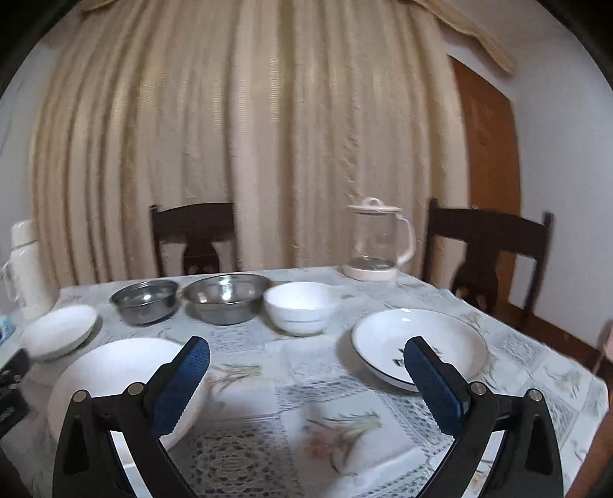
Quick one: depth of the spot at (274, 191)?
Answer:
Around 74 cm
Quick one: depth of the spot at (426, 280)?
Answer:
Around 68 cm
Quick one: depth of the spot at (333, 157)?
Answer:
Around 88 cm
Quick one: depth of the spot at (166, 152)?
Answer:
Around 71 cm
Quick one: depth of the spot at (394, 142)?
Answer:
Around 89 cm
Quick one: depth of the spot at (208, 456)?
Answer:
Around 14 cm
